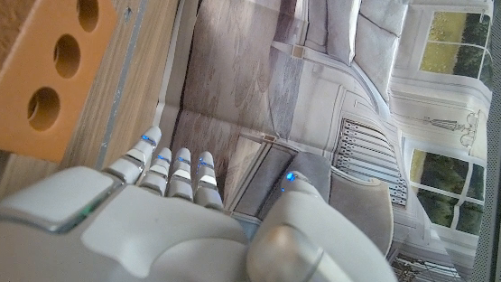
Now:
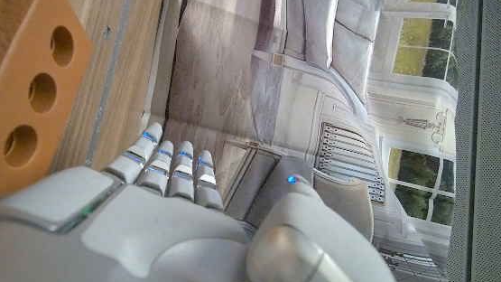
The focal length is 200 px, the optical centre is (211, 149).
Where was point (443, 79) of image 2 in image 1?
[477, 77]
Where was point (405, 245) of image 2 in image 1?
[427, 252]
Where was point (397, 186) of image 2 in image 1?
[419, 190]
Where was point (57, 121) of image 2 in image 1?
[80, 90]
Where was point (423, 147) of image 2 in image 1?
[451, 150]
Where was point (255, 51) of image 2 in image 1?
[275, 43]
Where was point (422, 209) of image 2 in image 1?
[446, 216]
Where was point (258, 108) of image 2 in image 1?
[275, 101]
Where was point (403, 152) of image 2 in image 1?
[427, 154]
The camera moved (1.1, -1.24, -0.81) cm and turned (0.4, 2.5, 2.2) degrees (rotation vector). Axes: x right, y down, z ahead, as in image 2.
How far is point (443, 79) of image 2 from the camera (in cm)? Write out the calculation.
In image 1: (477, 77)
Lens distortion: small, but non-square pixels can throw off triangulation
Depth: about 54.6 cm
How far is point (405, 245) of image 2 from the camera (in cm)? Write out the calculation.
In image 1: (427, 252)
Lens distortion: small, but non-square pixels can throw off triangulation
Depth: about 47.5 cm
